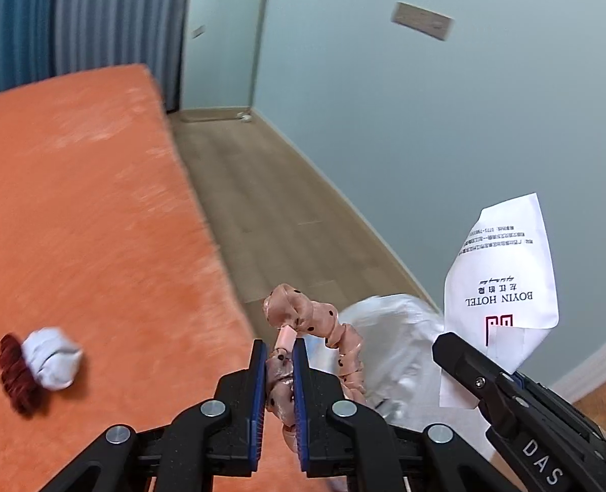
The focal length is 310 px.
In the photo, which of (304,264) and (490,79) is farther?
(304,264)

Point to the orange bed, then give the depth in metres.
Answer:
(25, 222), 0.360 metres

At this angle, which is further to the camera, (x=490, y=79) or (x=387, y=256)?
(x=387, y=256)

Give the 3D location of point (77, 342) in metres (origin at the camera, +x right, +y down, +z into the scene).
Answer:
(-0.249, 0.105, 0.268)

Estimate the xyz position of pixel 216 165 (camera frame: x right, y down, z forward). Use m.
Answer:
(-0.426, -0.411, 1.495)

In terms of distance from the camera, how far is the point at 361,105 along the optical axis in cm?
119.3

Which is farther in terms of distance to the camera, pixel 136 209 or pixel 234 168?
pixel 234 168

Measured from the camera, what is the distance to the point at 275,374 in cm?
11.4

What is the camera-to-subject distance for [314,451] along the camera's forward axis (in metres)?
0.065

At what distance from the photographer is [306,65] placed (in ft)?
4.658

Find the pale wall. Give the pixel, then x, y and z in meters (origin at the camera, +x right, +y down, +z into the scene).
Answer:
(455,116), at (0.493, -0.420, 0.856)

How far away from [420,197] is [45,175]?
110.2 cm

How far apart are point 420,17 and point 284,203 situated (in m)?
0.978

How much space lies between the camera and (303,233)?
126.9 cm

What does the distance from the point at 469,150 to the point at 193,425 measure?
1.017 m

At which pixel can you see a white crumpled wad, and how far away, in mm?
(53,357), 214 mm

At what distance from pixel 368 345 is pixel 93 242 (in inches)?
16.58

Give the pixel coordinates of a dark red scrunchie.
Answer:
[17,379]

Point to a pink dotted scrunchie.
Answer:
(318, 323)

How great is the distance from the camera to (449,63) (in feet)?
2.647

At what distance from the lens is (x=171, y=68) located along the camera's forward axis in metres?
1.585

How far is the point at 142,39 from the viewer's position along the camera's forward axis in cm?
135.0
